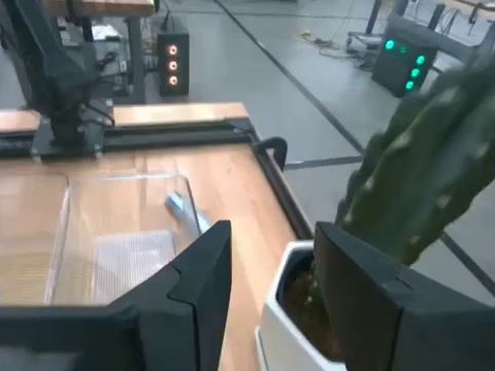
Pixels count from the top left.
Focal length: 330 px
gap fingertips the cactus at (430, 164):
3.8 inches
